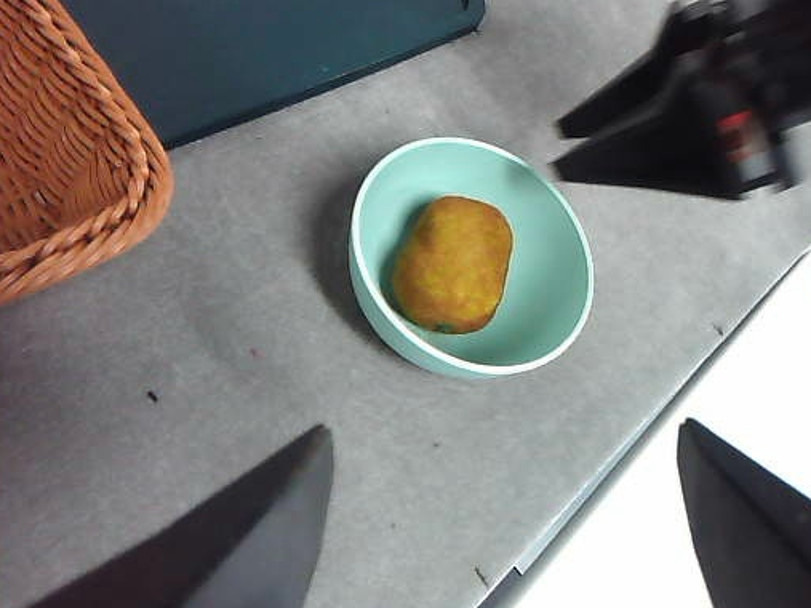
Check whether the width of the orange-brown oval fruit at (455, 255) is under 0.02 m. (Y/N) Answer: N.
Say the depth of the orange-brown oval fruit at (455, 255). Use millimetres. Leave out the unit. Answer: 336
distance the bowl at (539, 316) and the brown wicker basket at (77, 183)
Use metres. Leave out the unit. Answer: 0.206
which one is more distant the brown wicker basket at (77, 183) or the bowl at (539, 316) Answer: bowl
